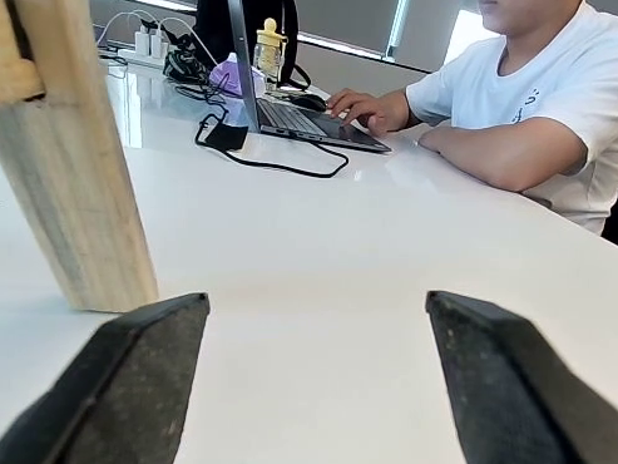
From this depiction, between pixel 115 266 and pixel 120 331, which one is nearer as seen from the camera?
pixel 120 331

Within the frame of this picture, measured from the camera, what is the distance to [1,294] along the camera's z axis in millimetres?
175

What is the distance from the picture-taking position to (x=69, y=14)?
0.117 metres

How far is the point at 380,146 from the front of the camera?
71.6 cm

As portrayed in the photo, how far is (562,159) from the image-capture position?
59.8 cm

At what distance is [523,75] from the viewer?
28.60 inches

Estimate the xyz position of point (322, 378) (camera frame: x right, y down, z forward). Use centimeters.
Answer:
(0.6, 6.4, 16.0)

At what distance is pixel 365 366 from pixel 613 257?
404 millimetres

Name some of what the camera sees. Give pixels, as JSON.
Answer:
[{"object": "laptop", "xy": [291, 119]}]

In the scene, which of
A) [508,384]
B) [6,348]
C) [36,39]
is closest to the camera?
[508,384]

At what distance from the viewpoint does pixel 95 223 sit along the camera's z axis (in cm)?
15.3

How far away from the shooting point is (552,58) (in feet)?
2.268

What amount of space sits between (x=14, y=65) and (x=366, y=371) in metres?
0.161

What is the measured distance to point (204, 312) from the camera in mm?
104

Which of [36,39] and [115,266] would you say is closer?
[36,39]

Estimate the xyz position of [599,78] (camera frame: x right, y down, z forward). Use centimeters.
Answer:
(45.7, -23.9, 61.0)

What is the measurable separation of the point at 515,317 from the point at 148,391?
7.0cm

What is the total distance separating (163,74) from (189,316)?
1.059m
